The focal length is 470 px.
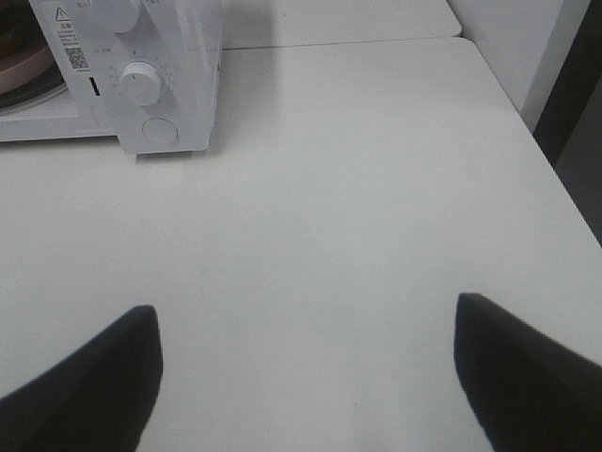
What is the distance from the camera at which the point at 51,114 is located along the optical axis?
503mm

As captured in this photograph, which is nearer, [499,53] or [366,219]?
[366,219]

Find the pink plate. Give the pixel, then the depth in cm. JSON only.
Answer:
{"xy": [23, 72], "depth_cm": 51.6}

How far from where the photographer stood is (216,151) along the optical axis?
0.54 metres

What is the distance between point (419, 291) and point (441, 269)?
3.3cm

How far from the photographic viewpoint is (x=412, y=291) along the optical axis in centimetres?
41.1

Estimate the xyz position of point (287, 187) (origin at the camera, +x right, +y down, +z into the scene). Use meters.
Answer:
(-0.015, -0.023, 0.499)

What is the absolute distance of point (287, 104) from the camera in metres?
0.60

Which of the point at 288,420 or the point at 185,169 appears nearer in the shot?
the point at 288,420

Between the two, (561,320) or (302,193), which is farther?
(302,193)

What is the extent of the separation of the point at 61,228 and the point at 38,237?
2.2 cm

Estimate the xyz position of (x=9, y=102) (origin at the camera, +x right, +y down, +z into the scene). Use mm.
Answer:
(-315, -116, 514)

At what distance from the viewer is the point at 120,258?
0.44 m

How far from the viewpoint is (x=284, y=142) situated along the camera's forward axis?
550 mm

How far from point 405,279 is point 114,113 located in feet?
1.07

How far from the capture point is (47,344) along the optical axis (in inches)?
15.16

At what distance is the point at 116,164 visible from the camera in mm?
530

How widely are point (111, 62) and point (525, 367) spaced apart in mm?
436
